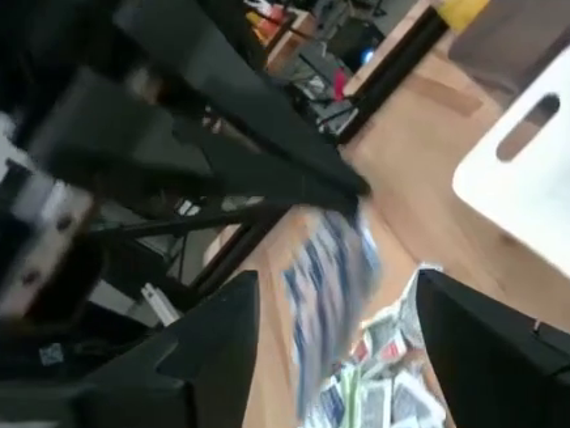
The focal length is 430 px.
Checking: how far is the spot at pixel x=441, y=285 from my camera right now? Roughly 9.1cm from the viewpoint.
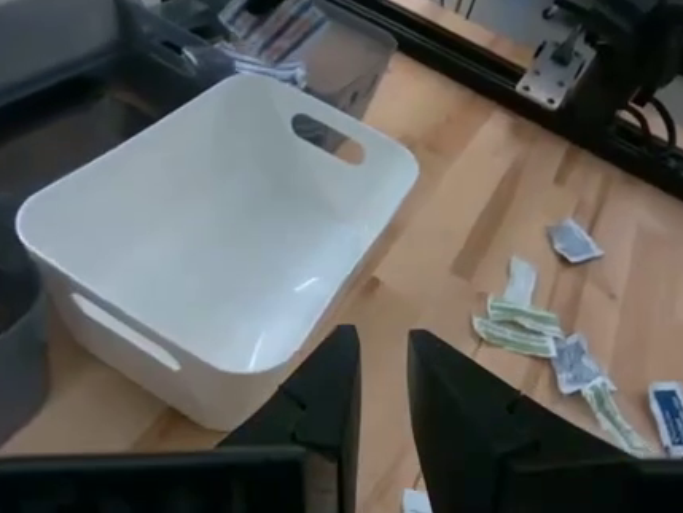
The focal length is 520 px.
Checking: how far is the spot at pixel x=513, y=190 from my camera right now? Roughly 48.6cm from the viewpoint.
